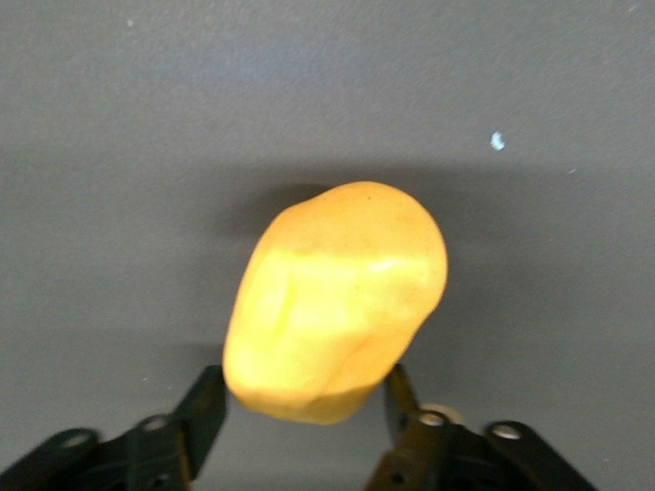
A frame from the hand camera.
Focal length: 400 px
Which is closer: the point at (409, 147), the potato @ (338, 297)? Return JSON.
=> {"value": "potato @ (338, 297)"}
Which is closer: the point at (481, 41), the point at (463, 441)? Return JSON.
=> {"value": "point at (463, 441)"}
Which is closer: the point at (383, 68), the point at (586, 255)? Return JSON.
=> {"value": "point at (383, 68)"}
So how far away from us is the point at (400, 195) in this picture? [centimeters] Return JSON.
=> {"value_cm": 13.1}
Could you estimate how far the point at (90, 155) is from the camera? [centimeters] Return JSON.
=> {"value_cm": 14.6}
Please give distance of the point at (409, 147) from the point at (90, 155). [centimeters] Return JSON.
=> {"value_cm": 11.9}
